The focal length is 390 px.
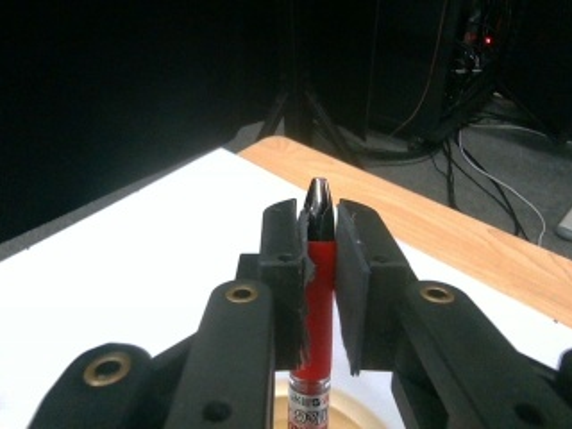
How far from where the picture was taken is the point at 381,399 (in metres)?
0.254

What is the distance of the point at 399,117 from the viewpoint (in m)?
1.440

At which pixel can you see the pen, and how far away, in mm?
(317, 295), 103 mm

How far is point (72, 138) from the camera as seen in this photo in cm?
91.5

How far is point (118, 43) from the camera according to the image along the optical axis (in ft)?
3.089

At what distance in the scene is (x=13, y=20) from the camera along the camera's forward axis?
2.500 feet

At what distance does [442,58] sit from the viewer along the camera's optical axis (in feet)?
4.170

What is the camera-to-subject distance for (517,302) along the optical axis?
1.004 ft

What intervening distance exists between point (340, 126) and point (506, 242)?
1169 mm

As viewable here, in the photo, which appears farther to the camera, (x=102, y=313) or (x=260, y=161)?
(x=260, y=161)

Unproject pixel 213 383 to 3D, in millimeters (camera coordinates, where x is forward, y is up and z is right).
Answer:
(51, -22, -10)

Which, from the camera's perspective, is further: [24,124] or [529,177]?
[529,177]

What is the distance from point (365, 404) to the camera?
0.253m

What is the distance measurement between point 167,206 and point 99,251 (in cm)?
8.4

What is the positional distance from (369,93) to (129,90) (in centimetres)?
78.7

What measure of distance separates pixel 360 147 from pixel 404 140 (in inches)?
7.42

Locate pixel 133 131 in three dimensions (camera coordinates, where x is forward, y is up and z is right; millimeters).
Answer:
(1036, 224, -412)

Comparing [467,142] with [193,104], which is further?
[467,142]
